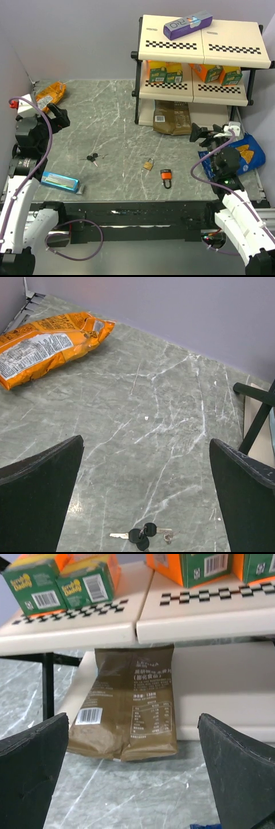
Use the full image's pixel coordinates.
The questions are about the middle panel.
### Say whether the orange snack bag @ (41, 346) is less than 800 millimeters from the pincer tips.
yes

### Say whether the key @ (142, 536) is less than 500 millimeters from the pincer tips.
yes

